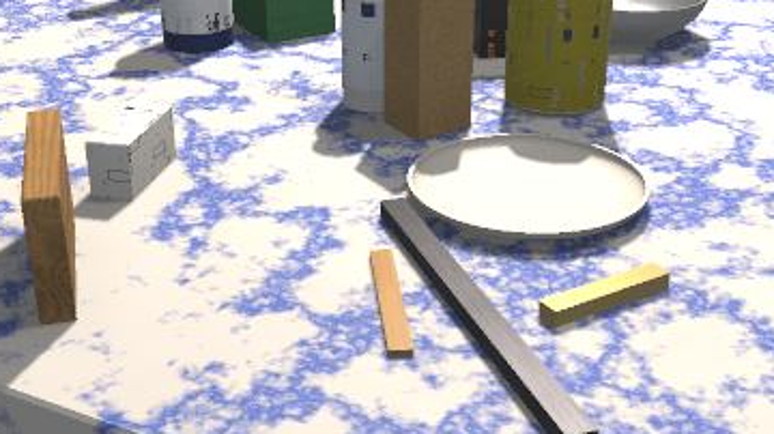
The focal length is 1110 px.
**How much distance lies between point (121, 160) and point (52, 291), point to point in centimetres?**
13 cm

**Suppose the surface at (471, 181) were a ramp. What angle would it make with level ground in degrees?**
0°

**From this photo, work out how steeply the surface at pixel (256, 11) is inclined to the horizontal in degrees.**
90°

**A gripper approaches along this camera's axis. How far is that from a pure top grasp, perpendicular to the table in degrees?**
63°

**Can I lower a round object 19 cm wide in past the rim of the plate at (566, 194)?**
no

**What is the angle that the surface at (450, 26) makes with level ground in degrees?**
90°

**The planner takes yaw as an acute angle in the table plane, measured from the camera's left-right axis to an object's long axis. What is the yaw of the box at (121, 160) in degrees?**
77°

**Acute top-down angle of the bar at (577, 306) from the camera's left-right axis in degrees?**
31°

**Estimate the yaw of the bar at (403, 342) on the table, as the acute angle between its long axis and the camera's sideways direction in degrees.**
84°

